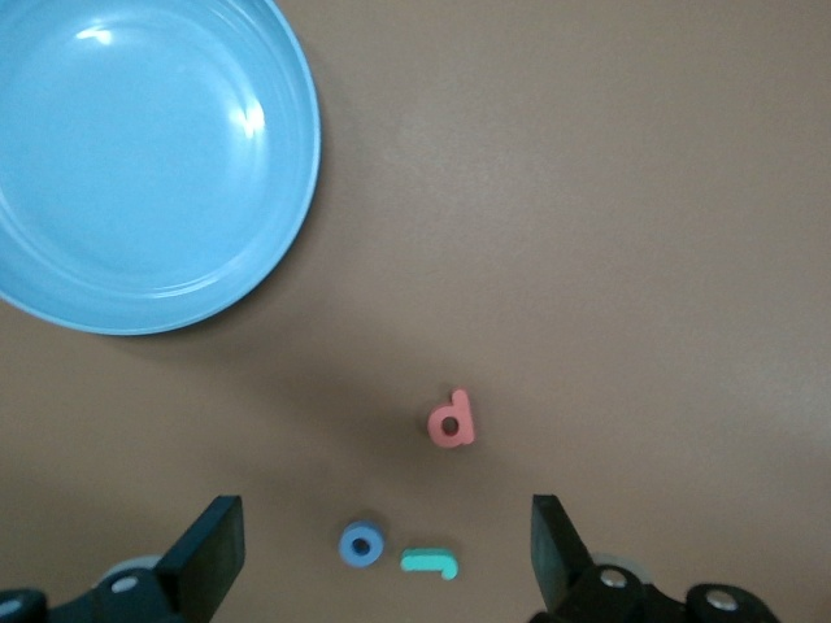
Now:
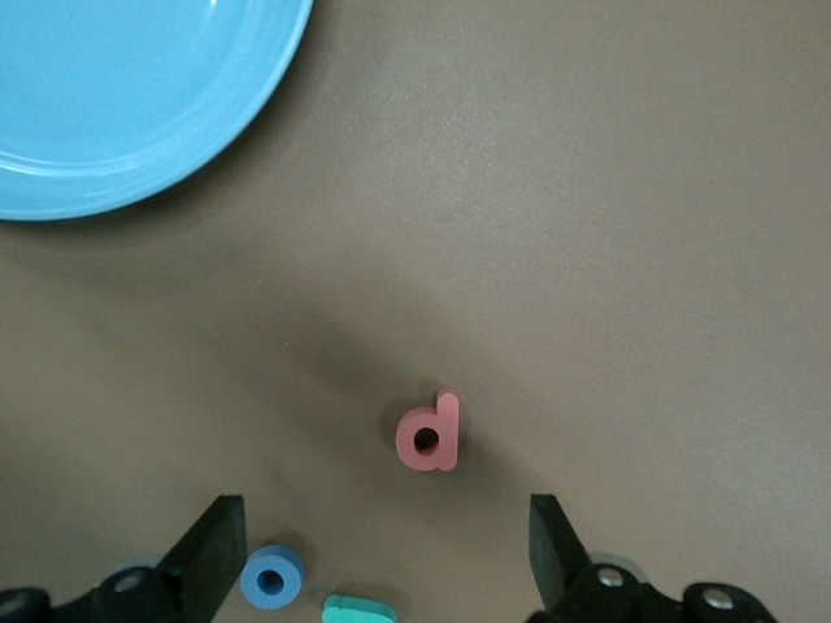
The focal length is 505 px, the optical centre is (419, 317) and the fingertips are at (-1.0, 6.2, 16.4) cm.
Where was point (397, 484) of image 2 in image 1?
[436, 461]
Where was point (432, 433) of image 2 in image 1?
[453, 419]
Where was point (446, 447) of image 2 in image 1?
[464, 427]
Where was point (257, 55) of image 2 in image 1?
[289, 192]
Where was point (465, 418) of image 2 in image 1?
[475, 405]
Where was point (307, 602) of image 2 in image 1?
[388, 557]
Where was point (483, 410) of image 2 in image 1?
[490, 398]
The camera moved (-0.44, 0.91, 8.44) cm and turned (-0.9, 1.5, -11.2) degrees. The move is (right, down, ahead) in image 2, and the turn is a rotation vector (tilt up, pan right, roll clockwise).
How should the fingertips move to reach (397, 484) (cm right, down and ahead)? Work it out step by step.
Same point in image 1: (436, 461)
Lens distortion: small
Without the rotation = (436, 461) rotated by (0.9, -1.5, 11.2) degrees = (395, 452)
Shift in y = 452 - 484 = -32 px
Pixels from centre = 452 - 317 = 135 px
Depth = (focal length · move down - pixels from centre · move ahead) / shift = (505 · 0.91 - 135 · 8.44) / (-32) = (459.55 - 1139.4) / (-32) = -679.85 / (-32) = 21.2 cm
Right of the camera = (x - centre x) · depth / focal length = (397 - 419) · 21.2 / 505 = -0.9 cm
Down from the camera = (y - centre y) · depth / focal length = (484 - 317) · 21.2 / 505 = 7.0 cm
From the fingertips = (right, down, depth) - fingertips = (-0.9, 7.0, 21.2) - (-1.0, 6.2, 16.4) = (0.1, 0.8, 4.8) cm
Between the fingers? no
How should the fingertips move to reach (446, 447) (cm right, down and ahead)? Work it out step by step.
Same point in image 1: (464, 427)
Lens distortion: small
Without the rotation = (464, 427) rotated by (0.9, -1.5, 11.2) degrees = (429, 424)
Shift in y = 424 - 447 = -23 px
Pixels from centre = 424 - 317 = 107 px
Depth = (focal length · move down - pixels from centre · move ahead) / shift = (505 · 0.91 - 107 · 8.44) / (-23) = (459.55 - 903.08) / (-23) = -443.53 / (-23) = 19.3 cm
Right of the camera = (x - centre x) · depth / focal length = (446 - 419) · 19.3 / 505 = 1.0 cm
Down from the camera = (y - centre y) · depth / focal length = (447 - 317) · 19.3 / 505 = 5.0 cm
From the fingertips = (right, down, depth) - fingertips = (1.0, 5.0, 19.3) - (-1.0, 6.2, 16.4) = (2.0, -1.2, 2.9) cm
Between the fingers? no
